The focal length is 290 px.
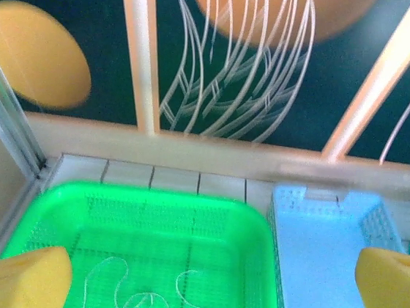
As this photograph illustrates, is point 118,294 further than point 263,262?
Yes

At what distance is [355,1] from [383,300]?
36.9 centimetres

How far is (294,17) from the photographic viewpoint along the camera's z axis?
0.36 m

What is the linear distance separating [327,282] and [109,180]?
451 millimetres

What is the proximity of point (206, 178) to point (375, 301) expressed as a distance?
1.757 feet

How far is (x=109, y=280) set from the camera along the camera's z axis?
18.33 inches

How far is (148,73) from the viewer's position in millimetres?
451

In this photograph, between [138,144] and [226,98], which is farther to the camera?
[138,144]

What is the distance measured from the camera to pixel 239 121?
0.51 meters

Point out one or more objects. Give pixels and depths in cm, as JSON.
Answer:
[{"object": "light blue basket", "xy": [319, 235], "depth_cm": 55.3}, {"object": "green basket", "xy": [159, 199], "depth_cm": 47.3}]

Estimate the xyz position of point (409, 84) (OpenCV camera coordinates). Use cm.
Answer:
(29.7, -10.2, 41.6)

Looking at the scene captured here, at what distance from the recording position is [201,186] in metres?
0.60

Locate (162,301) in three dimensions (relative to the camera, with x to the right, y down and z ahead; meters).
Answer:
(-0.066, 0.232, 0.452)

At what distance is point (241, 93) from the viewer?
0.46m

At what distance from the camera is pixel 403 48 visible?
1.243ft

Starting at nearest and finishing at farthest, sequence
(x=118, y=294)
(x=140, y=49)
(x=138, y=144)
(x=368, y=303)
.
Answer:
1. (x=368, y=303)
2. (x=140, y=49)
3. (x=118, y=294)
4. (x=138, y=144)

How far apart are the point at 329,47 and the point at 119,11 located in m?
0.28

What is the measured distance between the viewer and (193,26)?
15.27 inches
